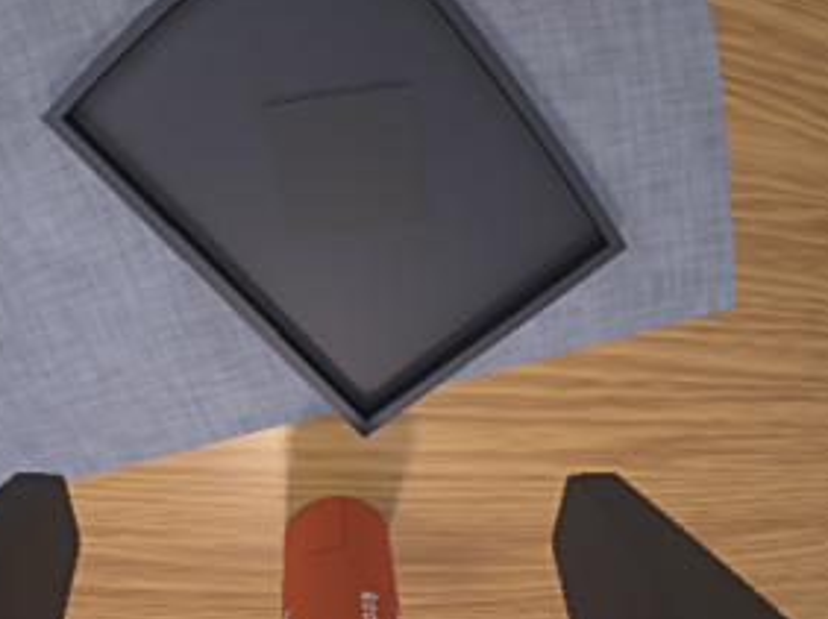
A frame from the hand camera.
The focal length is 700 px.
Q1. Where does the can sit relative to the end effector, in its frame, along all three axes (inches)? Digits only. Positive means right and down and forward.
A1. [0.4, 8.1, 6.6]

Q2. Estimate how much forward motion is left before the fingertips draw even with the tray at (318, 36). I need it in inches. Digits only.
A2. 10.2

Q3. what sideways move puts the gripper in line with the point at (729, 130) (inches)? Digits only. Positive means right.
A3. 8.6

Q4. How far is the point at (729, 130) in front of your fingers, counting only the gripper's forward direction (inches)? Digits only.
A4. 10.5

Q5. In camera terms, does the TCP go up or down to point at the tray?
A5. up

